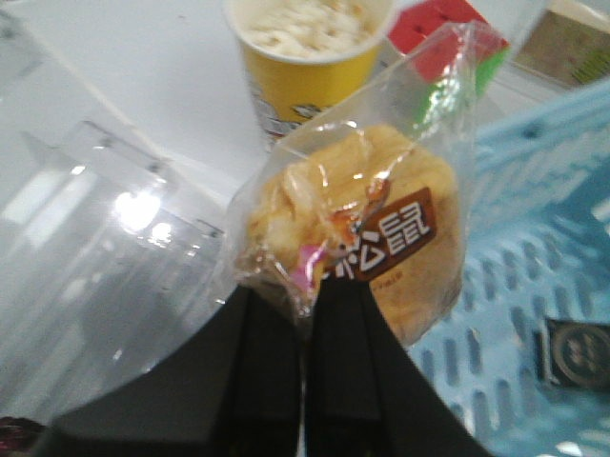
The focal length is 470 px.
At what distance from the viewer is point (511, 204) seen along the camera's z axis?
0.371m

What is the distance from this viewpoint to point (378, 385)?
0.077 m

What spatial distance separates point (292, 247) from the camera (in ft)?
0.337

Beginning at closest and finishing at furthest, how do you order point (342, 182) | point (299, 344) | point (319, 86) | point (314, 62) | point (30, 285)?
point (299, 344)
point (342, 182)
point (314, 62)
point (319, 86)
point (30, 285)

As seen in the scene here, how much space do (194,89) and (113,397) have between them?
478 millimetres

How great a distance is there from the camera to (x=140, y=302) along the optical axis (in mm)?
415

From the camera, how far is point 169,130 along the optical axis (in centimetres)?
48.8

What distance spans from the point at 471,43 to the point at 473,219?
0.787 ft

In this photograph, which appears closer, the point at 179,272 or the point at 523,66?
the point at 179,272

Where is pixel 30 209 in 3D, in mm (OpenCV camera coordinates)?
(-264, 2, 452)

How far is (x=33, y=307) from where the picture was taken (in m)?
0.413

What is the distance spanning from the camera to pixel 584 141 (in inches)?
12.35

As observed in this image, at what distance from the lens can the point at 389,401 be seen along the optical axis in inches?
2.87

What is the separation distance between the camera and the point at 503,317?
39.7 centimetres

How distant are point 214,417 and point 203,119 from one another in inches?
17.99

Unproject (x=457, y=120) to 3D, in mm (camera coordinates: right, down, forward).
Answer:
(47, -27, 145)

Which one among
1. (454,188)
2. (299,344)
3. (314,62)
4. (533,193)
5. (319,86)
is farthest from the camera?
(533,193)

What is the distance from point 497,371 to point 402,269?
300 mm

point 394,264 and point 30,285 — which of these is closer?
point 394,264

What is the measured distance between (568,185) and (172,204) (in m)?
0.352

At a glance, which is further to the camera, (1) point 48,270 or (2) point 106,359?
(1) point 48,270

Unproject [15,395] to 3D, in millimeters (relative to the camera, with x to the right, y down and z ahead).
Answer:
(-237, 154, 383)

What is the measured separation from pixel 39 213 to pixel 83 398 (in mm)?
180
